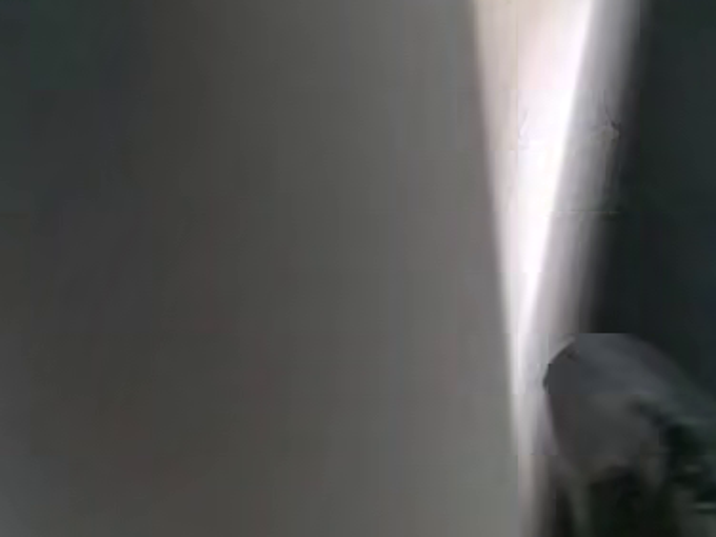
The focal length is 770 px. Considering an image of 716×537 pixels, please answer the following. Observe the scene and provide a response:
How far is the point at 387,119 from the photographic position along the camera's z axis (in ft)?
0.28

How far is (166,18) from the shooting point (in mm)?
45

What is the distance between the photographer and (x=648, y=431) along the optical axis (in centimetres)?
7.0

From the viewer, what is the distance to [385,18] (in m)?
0.09

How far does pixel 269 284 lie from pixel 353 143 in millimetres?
17

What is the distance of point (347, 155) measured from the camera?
0.206 feet

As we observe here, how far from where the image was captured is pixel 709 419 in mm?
68

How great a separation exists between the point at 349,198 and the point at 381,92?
29 mm

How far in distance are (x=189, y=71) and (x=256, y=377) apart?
0.03 m

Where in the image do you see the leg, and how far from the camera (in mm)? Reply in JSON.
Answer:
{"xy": [105, 284], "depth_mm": 47}

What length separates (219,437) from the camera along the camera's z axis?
6.5 cm

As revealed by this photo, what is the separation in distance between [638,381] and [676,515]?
0.01 metres

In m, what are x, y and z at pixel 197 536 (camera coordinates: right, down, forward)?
(-0.016, 0.027, 0.076)

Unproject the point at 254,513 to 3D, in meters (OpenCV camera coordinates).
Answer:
(-0.010, 0.025, 0.076)

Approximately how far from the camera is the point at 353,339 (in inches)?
2.68
